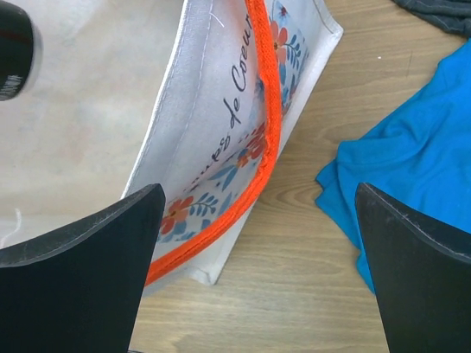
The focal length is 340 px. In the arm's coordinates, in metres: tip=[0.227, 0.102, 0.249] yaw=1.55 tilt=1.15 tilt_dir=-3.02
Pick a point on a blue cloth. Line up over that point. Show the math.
Blue cloth: at (457, 153)
Spot straight below the gripper: (332, 217)
Offset right in the picture ≈ 0.126 m
Offset up in the picture ≈ 0.057 m
Picture right, in the arm's axes = (cos(yaw), sin(yaw)) = (cos(1.55), sin(1.55)) = (0.021, 1.000)
Picture up, in the arm's axes = (-sin(yaw), cos(yaw)) = (-1.000, 0.021)
Move = offset right · picture right + offset up · picture up = 0.126 · (0.021, 1.000) + 0.057 · (-1.000, 0.021) = (-0.054, 0.127) m
New position = tip + move = (0.227, 0.102) + (-0.054, 0.127) = (0.173, 0.229) m
Distance to move = √((-0.054)² + 0.127²) = 0.138 m
Already lined up (within 0.02 m)? 0.138 ≥ 0.02, so no
